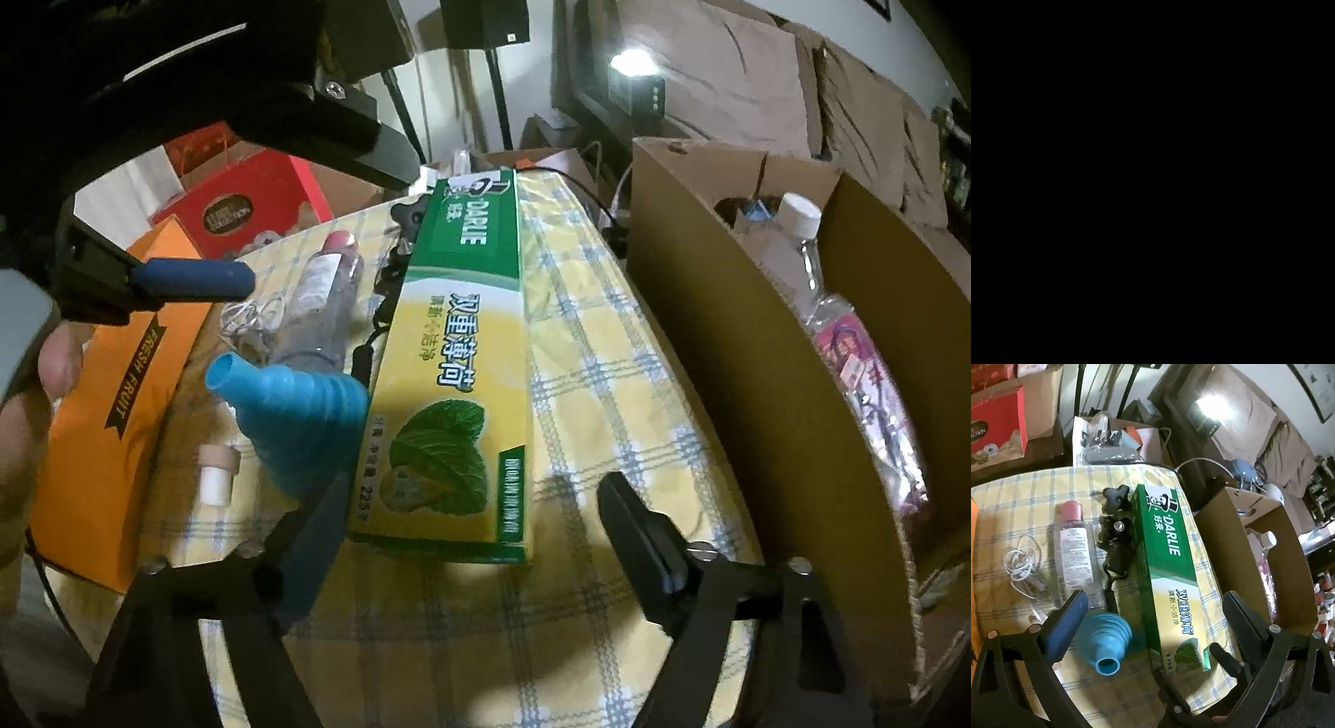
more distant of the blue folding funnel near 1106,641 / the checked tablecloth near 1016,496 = The checked tablecloth.
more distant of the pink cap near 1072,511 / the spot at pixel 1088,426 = The spot at pixel 1088,426.
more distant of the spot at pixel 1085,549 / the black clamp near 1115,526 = The black clamp near 1115,526.
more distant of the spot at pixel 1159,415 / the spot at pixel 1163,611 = The spot at pixel 1159,415.
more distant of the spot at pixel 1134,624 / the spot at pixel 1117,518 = The spot at pixel 1117,518.
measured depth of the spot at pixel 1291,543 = 0.341 m.
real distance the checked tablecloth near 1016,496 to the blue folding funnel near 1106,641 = 0.220 m.
